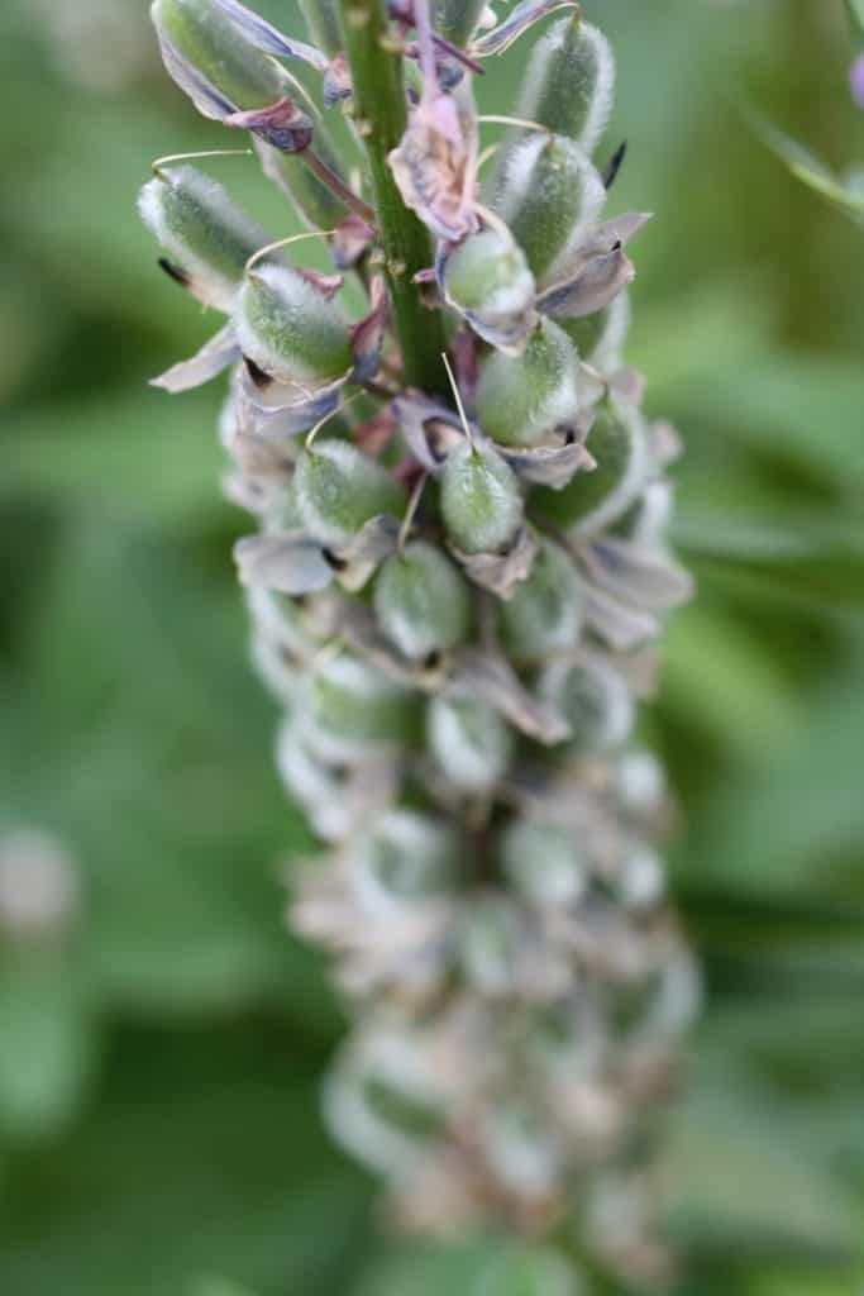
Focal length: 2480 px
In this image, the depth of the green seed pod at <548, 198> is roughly 9.2 inches.
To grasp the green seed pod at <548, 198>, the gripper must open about 0.4 inches.
